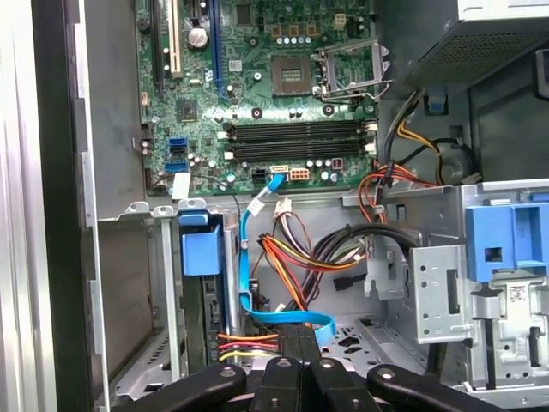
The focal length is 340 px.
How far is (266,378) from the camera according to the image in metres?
0.10

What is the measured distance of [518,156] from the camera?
303mm

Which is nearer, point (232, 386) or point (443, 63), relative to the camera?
point (232, 386)

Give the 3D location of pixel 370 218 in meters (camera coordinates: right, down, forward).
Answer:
(0.096, 0.008, 0.341)

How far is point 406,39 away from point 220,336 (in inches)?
11.13

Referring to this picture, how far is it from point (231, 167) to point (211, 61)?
111 millimetres

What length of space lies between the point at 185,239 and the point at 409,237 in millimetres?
172

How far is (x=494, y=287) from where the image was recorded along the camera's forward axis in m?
0.21

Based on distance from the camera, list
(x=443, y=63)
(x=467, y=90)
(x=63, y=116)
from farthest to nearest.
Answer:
(x=467, y=90) > (x=443, y=63) > (x=63, y=116)

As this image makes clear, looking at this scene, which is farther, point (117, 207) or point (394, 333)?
point (394, 333)

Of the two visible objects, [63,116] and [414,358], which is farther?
[414,358]

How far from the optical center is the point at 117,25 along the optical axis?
308 millimetres

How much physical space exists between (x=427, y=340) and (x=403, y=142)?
0.726 feet

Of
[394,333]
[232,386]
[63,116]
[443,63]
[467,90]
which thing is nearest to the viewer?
[232,386]

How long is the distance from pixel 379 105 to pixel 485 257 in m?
0.21

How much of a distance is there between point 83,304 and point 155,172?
0.18 metres

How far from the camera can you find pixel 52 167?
0.19 m

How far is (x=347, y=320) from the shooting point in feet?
1.20

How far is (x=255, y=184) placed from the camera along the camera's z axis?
13.80 inches

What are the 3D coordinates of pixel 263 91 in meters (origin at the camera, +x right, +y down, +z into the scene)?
(-0.011, -0.123, 0.350)

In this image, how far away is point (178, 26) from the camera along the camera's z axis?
338 millimetres

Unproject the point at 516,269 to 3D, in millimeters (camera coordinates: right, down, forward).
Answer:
(152, 37, 210)

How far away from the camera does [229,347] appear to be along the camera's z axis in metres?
0.21
